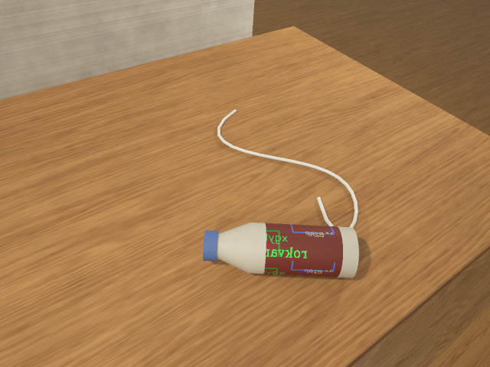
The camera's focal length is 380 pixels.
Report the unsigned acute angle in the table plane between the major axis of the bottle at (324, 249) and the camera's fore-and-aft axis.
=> 88°.
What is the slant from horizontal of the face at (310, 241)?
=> 17°.
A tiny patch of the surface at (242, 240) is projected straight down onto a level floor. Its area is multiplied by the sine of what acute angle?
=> 61°.
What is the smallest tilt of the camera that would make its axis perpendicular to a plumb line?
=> 45°.
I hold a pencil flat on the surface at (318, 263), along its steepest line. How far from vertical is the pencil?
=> 26°.
